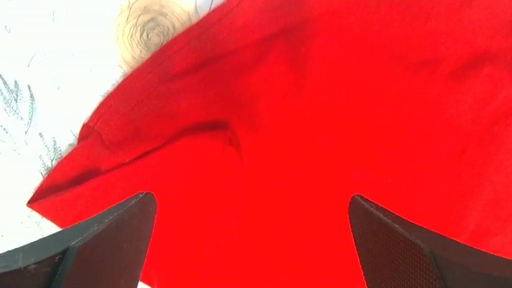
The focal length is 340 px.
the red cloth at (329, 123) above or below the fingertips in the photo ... above
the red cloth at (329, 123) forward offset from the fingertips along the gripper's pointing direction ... 5.8 centimeters
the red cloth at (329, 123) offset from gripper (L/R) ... 4.4 centimeters to the right
